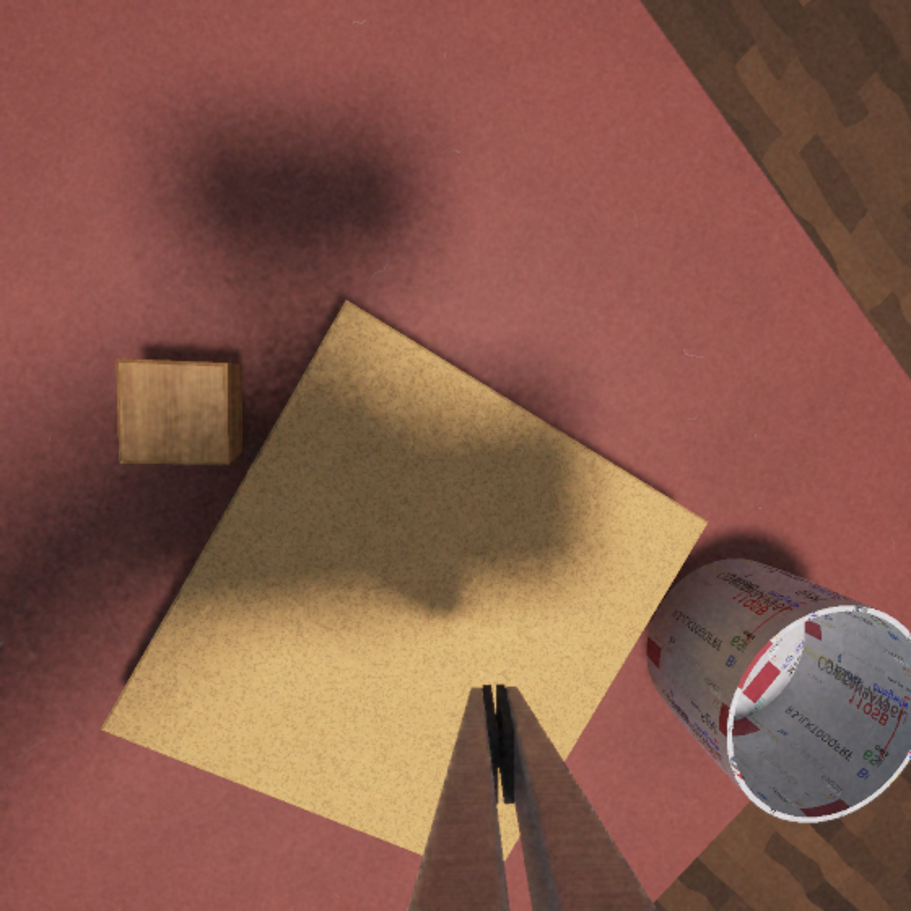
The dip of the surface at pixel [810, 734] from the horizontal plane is 88°.
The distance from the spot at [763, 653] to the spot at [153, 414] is 18.6 cm.
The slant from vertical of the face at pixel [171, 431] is 90°.
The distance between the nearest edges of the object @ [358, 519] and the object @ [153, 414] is 0.5 cm.
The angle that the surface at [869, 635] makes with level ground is 89°.
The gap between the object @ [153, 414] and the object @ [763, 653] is 15.9 cm.
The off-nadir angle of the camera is 13°.
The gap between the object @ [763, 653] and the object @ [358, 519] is 1.5 cm.
